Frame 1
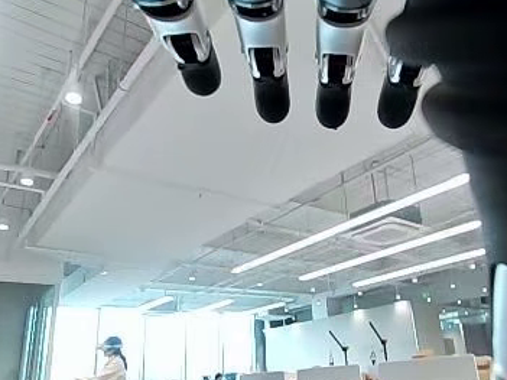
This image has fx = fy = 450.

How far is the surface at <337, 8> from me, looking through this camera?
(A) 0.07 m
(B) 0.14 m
(B) 0.14 m
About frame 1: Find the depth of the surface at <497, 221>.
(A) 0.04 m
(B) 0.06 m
(B) 0.06 m
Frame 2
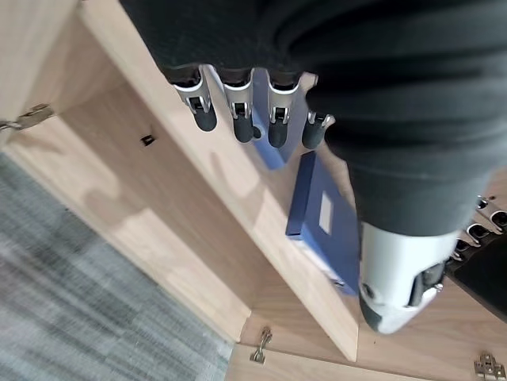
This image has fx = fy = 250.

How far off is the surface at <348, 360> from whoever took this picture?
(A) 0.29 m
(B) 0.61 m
(B) 0.61 m
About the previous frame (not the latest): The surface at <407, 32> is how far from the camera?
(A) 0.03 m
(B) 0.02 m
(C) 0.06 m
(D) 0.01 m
(C) 0.06 m
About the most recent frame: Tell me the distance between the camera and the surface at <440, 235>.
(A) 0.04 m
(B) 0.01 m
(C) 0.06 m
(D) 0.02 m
(C) 0.06 m
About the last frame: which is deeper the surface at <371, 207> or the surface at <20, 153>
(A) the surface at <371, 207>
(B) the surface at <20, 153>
(B) the surface at <20, 153>
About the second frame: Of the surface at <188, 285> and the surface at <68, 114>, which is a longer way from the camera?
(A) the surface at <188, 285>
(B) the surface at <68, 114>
(A) the surface at <188, 285>
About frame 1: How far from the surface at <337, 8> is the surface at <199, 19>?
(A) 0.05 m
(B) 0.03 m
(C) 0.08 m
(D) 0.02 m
(A) 0.05 m
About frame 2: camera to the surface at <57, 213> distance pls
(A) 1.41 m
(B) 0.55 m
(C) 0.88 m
(B) 0.55 m
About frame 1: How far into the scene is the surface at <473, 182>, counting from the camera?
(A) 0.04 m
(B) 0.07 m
(B) 0.07 m
